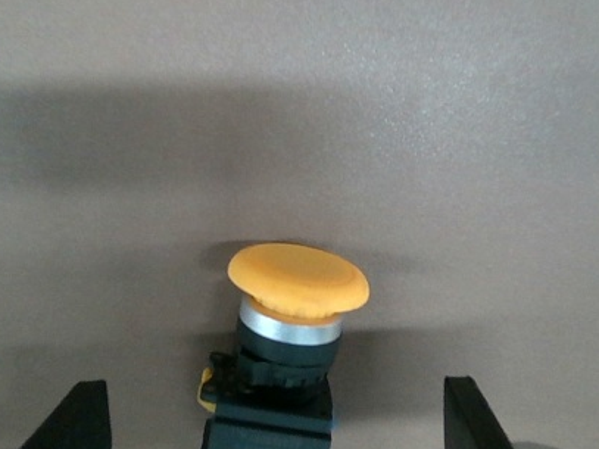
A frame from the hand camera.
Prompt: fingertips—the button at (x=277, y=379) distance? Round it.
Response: 1 centimeter

